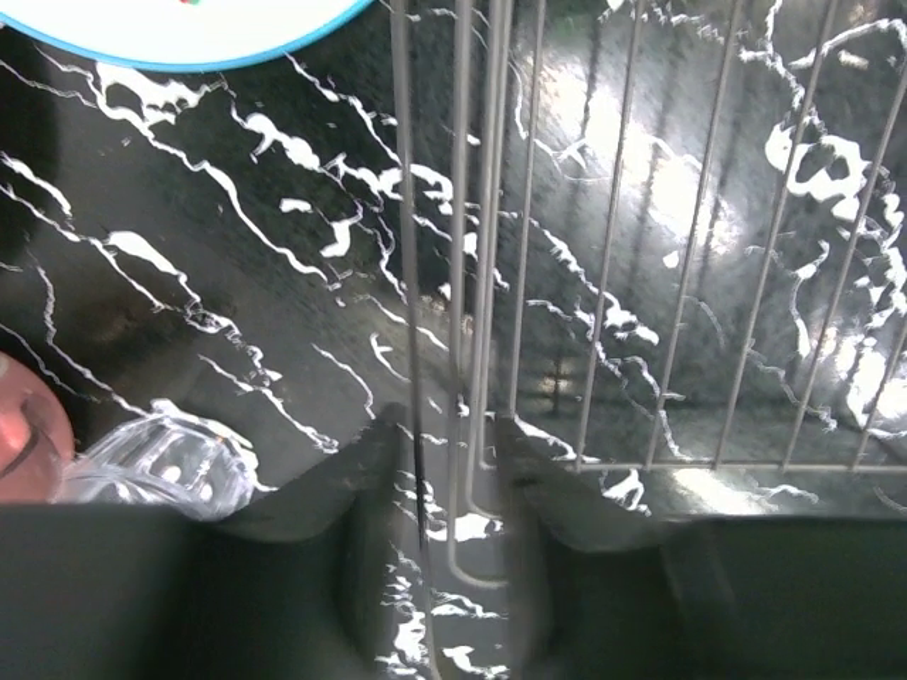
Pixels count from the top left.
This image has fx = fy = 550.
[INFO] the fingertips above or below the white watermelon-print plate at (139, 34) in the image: Below
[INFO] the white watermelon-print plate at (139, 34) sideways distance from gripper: Left 9.9 centimeters
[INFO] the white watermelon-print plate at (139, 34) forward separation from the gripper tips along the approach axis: 10.5 centimeters
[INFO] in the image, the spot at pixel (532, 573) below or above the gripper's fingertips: Below
